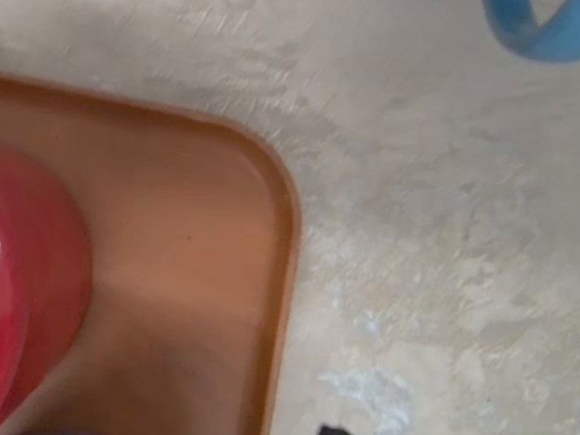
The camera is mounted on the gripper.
Give me the direct distance from the surface at (543, 125) to the surface at (573, 139). Round it. Tell me briefly.
Approximately 0.01 m.
dist the surface at (404, 100) to the surface at (69, 433)? Round it. Tell me briefly.
They're about 0.16 m apart.
Work out how far the surface at (573, 139) is from the camera's viewpoint. Round it. Tell me briefly.
I'd say 0.24 m.
How far does the surface at (69, 433) lie from the point of view of this shot? Round it. Tell me briefly.
It's roughly 0.20 m from the lens.
How far away from the viewer does the surface at (348, 178) sit? Round it. Tell me briefly.
About 0.23 m from the camera.
